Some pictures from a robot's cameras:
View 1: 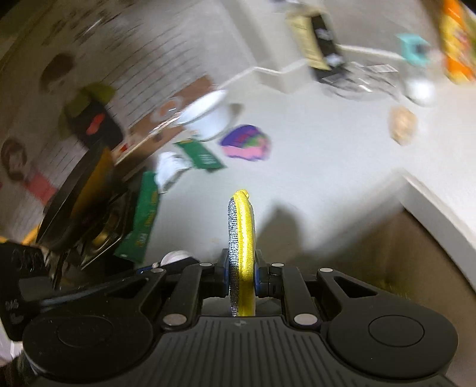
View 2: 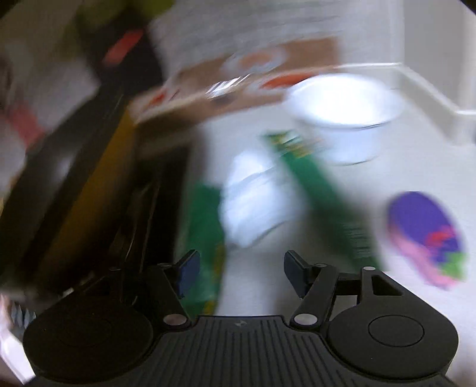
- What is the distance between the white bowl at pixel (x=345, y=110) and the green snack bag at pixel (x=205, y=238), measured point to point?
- Approx. 0.269 m.
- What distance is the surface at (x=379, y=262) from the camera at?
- Approx. 0.181 m.
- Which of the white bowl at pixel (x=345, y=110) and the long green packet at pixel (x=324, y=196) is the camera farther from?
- The white bowl.
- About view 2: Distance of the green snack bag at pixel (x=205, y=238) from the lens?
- Approx. 0.230 m.
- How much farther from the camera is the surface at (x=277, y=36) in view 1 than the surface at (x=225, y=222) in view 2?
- 0.179 m.
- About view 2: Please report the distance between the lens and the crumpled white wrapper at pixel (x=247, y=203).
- Approx. 0.229 m.
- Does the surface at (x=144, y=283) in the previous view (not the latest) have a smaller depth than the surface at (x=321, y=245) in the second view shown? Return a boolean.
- True
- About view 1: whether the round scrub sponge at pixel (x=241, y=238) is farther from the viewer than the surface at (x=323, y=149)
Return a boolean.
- False
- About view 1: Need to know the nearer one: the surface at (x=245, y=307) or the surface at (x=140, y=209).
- The surface at (x=245, y=307).
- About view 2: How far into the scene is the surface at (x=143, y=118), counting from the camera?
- Approx. 0.422 m.
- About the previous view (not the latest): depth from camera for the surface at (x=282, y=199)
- Approx. 0.291 m.
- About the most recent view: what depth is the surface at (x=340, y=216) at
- Approx. 0.205 m.
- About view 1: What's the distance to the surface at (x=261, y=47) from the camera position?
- Approx. 0.472 m.
